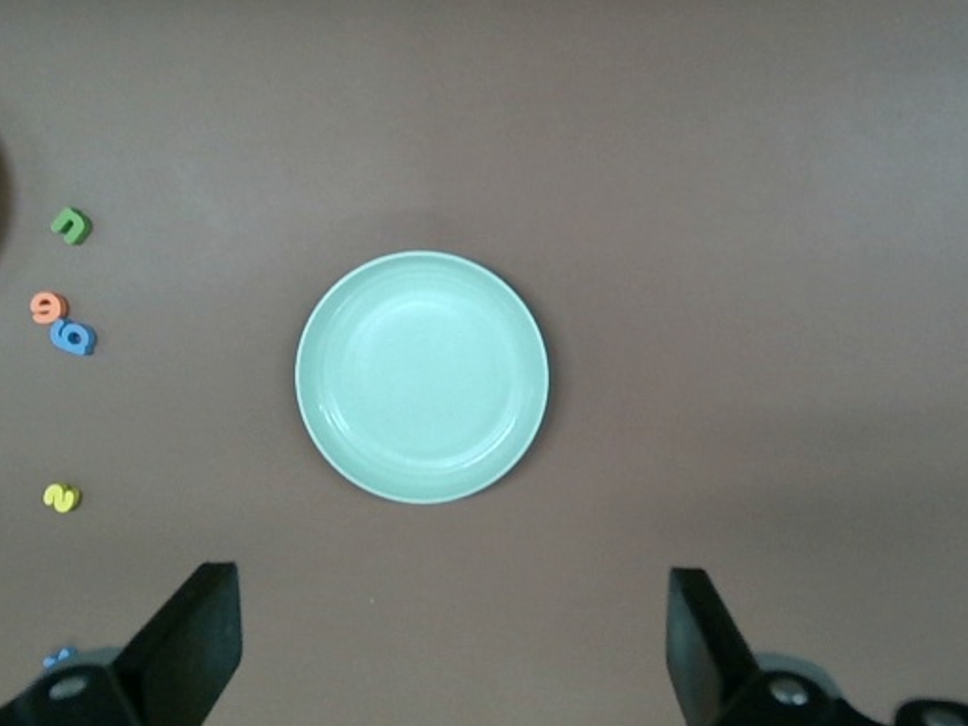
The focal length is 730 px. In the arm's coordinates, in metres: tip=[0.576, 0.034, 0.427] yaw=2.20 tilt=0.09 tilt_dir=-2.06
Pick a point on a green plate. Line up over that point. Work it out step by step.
Green plate: pixel (421, 367)
Spot straight below the gripper: (512, 377)
Error right in the picture ≈ -0.074 m
Error up in the picture ≈ 0.008 m
Picture right, in the arm's axes = (cos(yaw), sin(yaw)) = (cos(2.20), sin(2.20)) = (-0.589, 0.808)
Picture up, in the arm's axes = (-sin(yaw), cos(yaw)) = (-0.808, -0.589)
Move = error right × picture right + error up × picture up = -0.074 × (-0.589, 0.808) + 0.008 × (-0.808, -0.589) = (0.037, -0.065) m
New position = tip + move = (0.576, 0.034) + (0.037, -0.065) = (0.613, -0.031) m
Length of the move = √(0.037² + (-0.065)²) = 0.075 m
Already lined up (within 0.02 m)? 0.075 ≥ 0.02, so no
